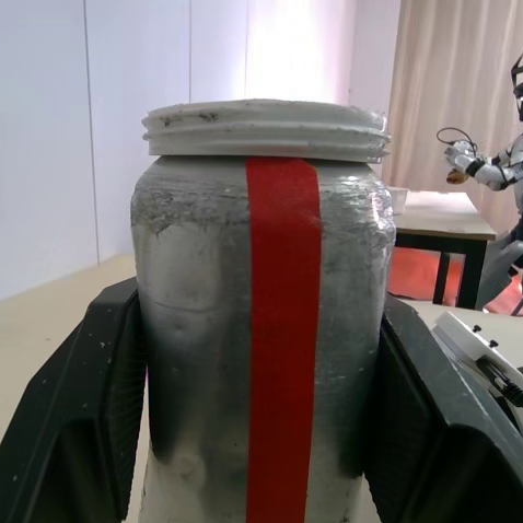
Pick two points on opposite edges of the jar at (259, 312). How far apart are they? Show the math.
True size ≈ 4.0 cm
Edges: (142, 312), (381, 312)
Size in pixels = 381 - 142 = 239 px
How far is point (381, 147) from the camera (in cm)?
6.8
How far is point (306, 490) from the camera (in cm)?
7.1
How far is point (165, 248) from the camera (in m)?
0.066
